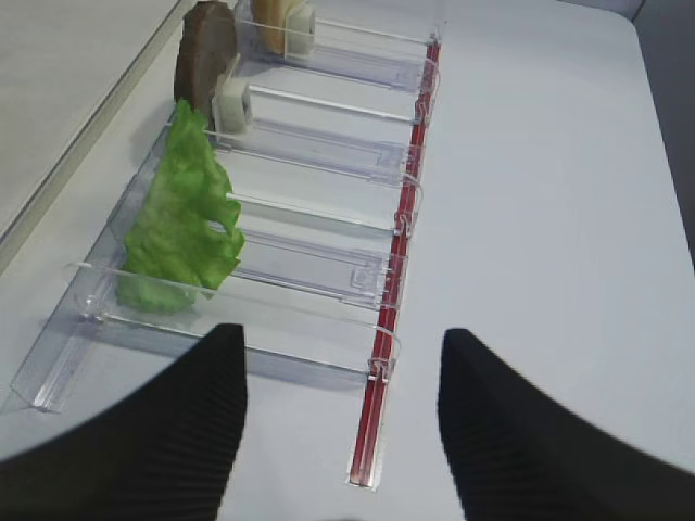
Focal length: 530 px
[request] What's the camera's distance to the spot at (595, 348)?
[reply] Looks like 12.8 inches.
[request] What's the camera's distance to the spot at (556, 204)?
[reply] Looks like 15.5 inches.
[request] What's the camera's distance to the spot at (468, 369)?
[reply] Looks like 3.9 inches.
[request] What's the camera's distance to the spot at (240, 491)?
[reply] Looks like 10.2 inches.
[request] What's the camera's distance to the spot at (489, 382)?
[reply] Looks like 3.6 inches.
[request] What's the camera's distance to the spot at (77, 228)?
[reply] Looks like 13.4 inches.
